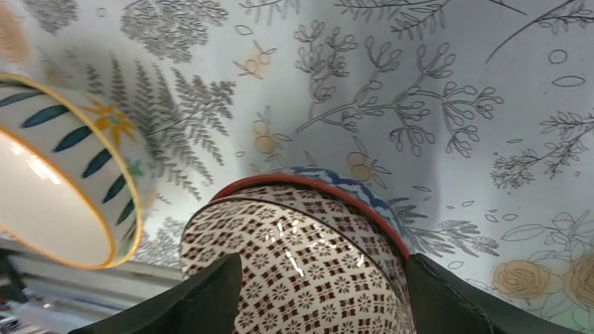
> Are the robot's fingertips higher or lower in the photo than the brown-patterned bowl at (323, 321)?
Higher
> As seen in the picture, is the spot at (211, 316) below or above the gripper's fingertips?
Below
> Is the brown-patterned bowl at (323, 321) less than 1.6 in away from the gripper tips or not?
No
